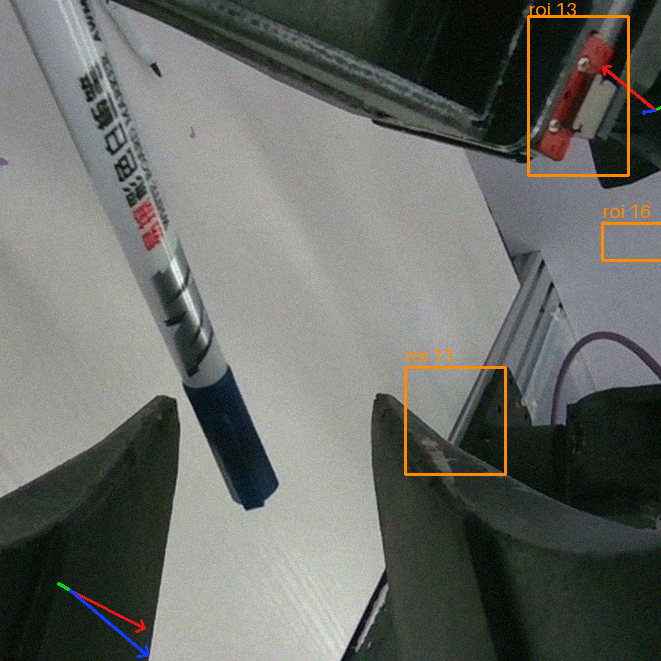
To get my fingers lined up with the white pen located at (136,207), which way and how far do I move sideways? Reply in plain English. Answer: Something like 2.2 cm to the left.
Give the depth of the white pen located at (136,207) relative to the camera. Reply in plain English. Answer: Somewhere near 9.8 cm.
